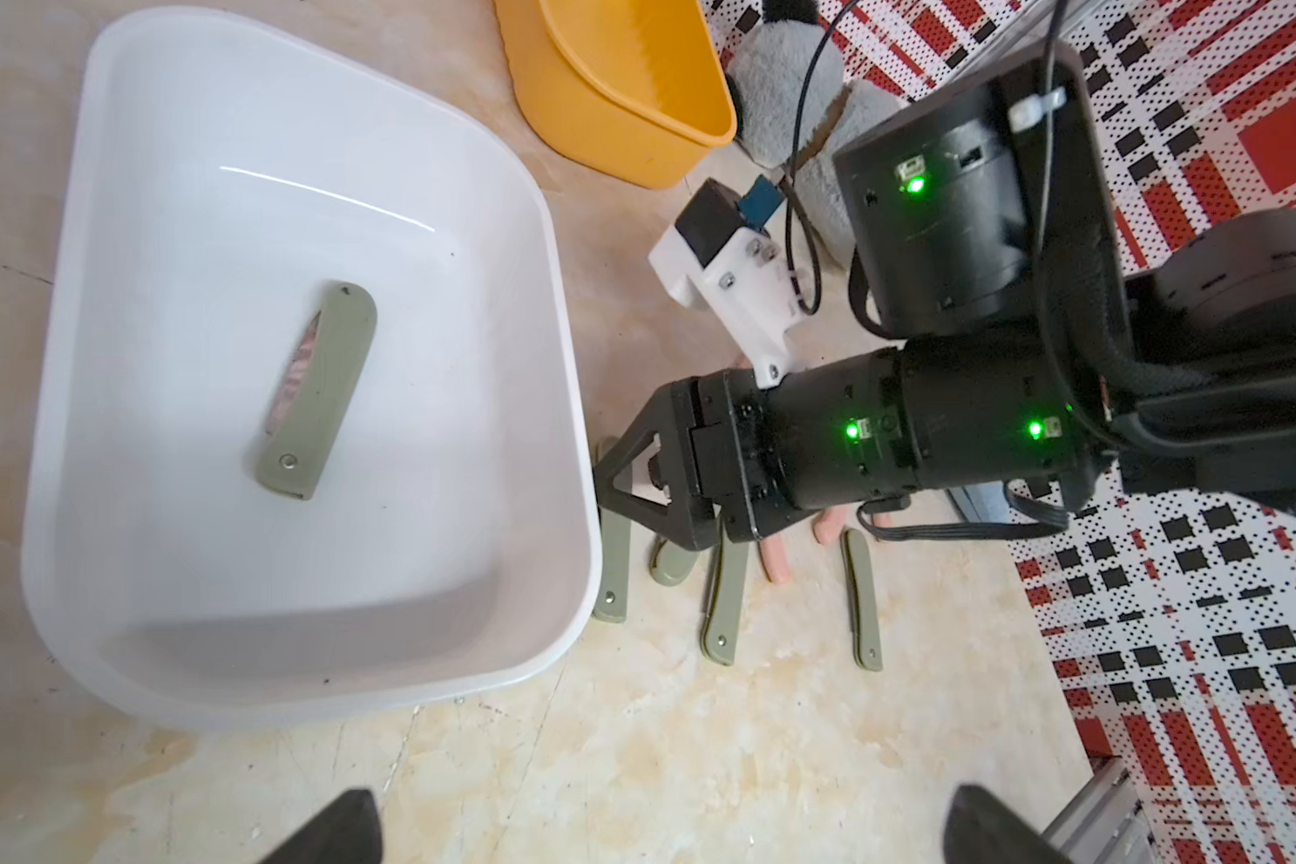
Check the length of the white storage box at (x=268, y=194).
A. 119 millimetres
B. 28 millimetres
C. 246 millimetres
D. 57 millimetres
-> C
